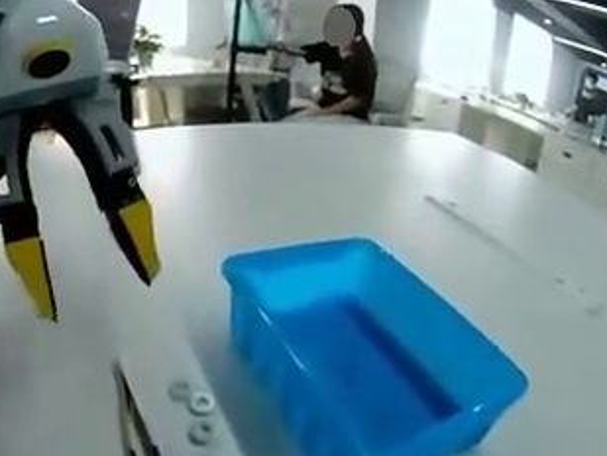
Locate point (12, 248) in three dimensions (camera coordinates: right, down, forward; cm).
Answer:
(-15.8, 0.4, 18.9)

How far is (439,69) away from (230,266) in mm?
4534

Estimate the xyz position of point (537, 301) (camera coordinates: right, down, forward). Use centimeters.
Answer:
(24.7, 6.2, 38.3)

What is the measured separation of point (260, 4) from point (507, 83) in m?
3.89

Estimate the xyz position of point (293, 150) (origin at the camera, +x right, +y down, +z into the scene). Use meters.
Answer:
(-0.015, -0.138, 0.731)

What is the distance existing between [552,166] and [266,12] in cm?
187.3

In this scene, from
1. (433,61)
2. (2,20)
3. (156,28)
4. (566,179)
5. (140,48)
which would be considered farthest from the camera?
(433,61)

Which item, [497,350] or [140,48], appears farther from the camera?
[140,48]

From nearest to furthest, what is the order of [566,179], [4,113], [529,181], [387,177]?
[4,113]
[387,177]
[529,181]
[566,179]

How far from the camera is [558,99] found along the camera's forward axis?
4.57m

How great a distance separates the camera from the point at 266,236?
1.356ft

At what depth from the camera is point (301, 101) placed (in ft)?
10.31

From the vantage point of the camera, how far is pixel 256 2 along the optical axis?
180.4cm

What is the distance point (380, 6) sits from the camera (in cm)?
370.3

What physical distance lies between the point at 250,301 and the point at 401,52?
4.29 m

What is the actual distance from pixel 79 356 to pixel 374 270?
0.22 metres

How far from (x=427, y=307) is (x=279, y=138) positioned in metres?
0.60

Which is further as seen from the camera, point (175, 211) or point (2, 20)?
point (175, 211)

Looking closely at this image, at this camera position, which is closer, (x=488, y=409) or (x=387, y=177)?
(x=488, y=409)

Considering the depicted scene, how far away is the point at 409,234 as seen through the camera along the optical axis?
46.8cm

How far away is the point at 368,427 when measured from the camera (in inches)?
8.41

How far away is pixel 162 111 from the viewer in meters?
2.19

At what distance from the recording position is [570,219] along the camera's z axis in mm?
703
